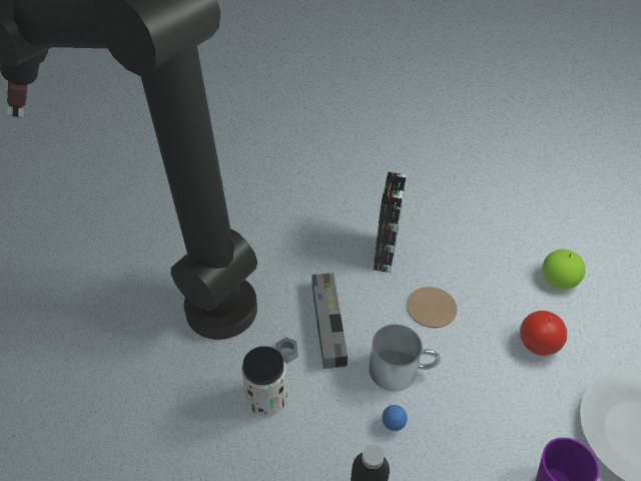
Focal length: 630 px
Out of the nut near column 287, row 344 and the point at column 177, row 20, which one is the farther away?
nut near column 287, row 344
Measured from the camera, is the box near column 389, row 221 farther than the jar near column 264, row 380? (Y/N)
Y
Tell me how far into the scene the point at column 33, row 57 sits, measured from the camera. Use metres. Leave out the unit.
1.04
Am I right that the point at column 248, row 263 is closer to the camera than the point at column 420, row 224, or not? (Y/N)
Y
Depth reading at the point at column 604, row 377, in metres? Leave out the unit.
1.11
